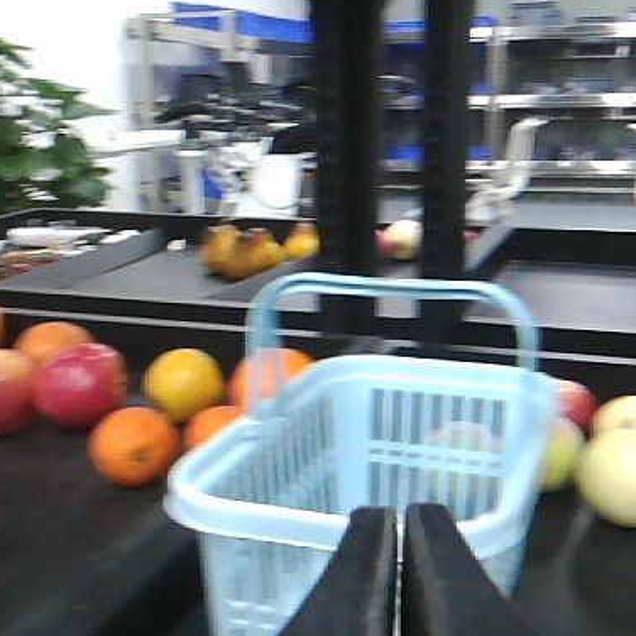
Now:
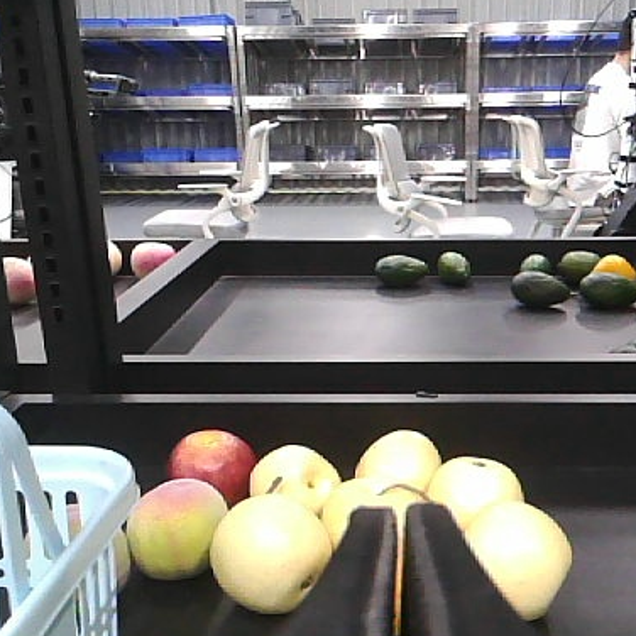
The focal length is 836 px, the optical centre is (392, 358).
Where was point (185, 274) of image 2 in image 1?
[491, 254]
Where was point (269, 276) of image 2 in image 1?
[557, 262]
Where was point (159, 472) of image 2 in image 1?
hidden
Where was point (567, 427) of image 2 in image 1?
out of view
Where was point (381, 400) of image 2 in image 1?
out of view
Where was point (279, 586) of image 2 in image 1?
out of view
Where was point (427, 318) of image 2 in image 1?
out of view
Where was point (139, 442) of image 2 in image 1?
hidden
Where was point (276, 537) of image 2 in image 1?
out of view
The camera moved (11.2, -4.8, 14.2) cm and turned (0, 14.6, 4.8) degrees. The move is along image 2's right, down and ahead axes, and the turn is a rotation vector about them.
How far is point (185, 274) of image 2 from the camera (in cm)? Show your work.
Match in image 1: (491, 254)
Lens distortion: small
Corrected for the turn = (491, 254) rotated by (0, -14.6, -4.8) degrees = (268, 255)
Parallax in x = 268 − 185 = 83 px
Pixels from centre = 268 − 392 = -124 px
Depth = (focal length × move right − pixels from centre × move ahead) ÷ parallax = (836 × 11.2 − (-124) × 14.2) ÷ 83 = (9363.2 − (-1760.8)) ÷ 83 = 11124 ÷ 83 = 134.0 cm
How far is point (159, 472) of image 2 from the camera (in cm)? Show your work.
Match in image 1: hidden, so can't triangulate
Estimated depth ≈ 83.1 cm
